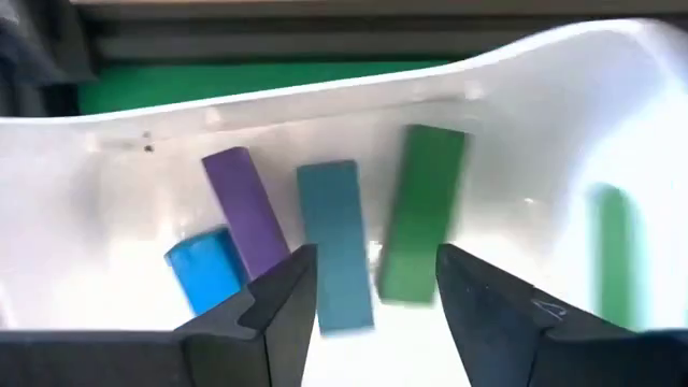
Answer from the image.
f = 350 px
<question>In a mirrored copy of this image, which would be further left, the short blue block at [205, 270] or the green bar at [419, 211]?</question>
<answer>the green bar</answer>
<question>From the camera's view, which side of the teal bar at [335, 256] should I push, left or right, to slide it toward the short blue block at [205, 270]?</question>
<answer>right</answer>
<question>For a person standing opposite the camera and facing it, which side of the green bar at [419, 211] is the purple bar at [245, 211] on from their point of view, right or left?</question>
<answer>right</answer>
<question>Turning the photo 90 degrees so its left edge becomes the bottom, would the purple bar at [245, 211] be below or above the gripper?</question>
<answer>below</answer>
